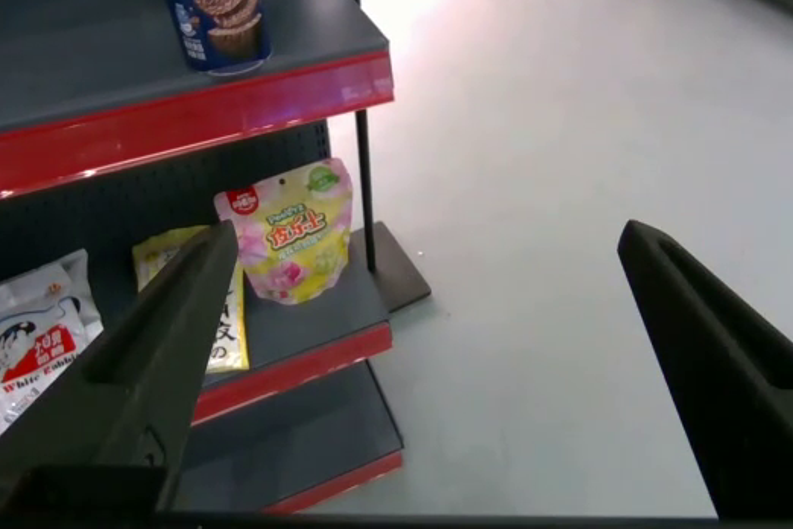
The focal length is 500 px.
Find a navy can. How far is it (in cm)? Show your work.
Position in the image: (214, 6)
Edge pixels: (178, 32), (262, 13)
Apparent size = sqrt((262 - 178)**2 + (32 - 13)**2) = 86 px
Actual size ~ 5.7 cm
Depth = focal length * actual size / apparent size = 500 * 5.7 / 86 = 33.1 cm
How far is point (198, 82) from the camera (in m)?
0.341
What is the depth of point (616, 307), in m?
1.335
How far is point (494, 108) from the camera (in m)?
1.789
